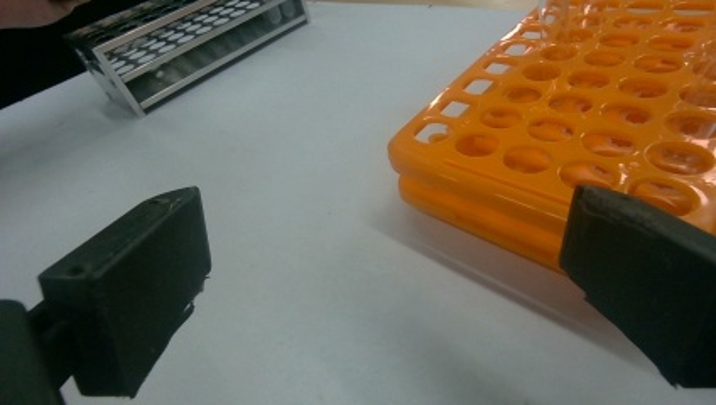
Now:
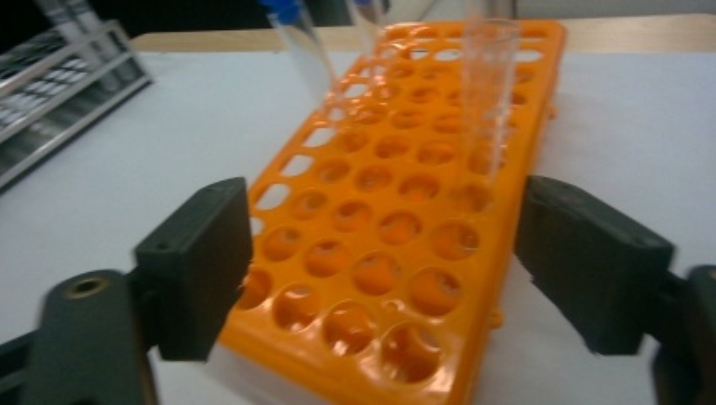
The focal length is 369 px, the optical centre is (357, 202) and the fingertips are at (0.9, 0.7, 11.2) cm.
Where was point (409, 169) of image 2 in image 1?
[628, 74]
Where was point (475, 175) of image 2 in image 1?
[709, 81]
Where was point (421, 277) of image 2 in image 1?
[655, 150]
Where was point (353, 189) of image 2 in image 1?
[568, 86]
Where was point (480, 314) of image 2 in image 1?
out of view
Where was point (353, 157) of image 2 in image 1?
[563, 63]
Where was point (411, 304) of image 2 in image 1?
[651, 165]
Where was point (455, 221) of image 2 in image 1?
[690, 113]
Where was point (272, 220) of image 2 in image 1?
[484, 101]
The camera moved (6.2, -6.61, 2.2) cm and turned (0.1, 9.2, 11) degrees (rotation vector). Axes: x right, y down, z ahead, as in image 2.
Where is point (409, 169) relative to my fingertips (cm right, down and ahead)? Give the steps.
Match in image 1: (628, 74)
Lens distortion: small
With the camera's turn undone = (628, 74) rotated by (-0.1, -9.2, -11) degrees = (520, 47)
Parallax in y = 47 - 169 = -122 px
Pixels from centre = 47 - 202 = -155 px
Depth = (focal length * move down - pixels from centre * move ahead) / parallax = (369 * (-6.61) - (-155) * 2.2) / (-122) = (-2439.09 - (-341)) / (-122) = -2098.09 / (-122) = 17.2 cm
Right of the camera = (x - centre x) * depth / focal length = (409 - 357) * 17.2 / 369 = 2.4 cm
Down from the camera = (y - centre y) * depth / focal length = (169 - 202) * 17.2 / 369 = -1.5 cm
Offset = (right, down, depth) - fingertips = (2.4, -1.5, 17.2) - (0.9, 0.7, 11.2) = (1.5, -2.2, 6.0) cm
If I closed now, would that point be between the fingertips? no
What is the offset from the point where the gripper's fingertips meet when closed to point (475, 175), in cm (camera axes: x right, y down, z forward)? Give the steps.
Match in image 1: (709, 81)
Lens distortion: small
With the camera's turn undone = (709, 81) rotated by (-0.1, -9.2, -11) degrees = (586, 44)
Parallax in y = 44 - 175 = -131 px
Pixels from centre = 44 - 202 = -158 px
Depth = (focal length * move down - pixels from centre * move ahead) / parallax = (369 * (-6.61) - (-158) * 2.2) / (-131) = (-2439.09 - (-347.6)) / (-131) = -2091.49 / (-131) = 16.0 cm
Right of the camera = (x - centre x) * depth / focal length = (475 - 357) * 16.0 / 369 = 5.1 cm
Down from the camera = (y - centre y) * depth / focal length = (175 - 202) * 16.0 / 369 = -1.2 cm
Offset = (right, down, depth) - fingertips = (5.1, -1.2, 16.0) - (0.9, 0.7, 11.2) = (4.2, -1.9, 4.8) cm
If I closed now, would that point be between the fingertips? no
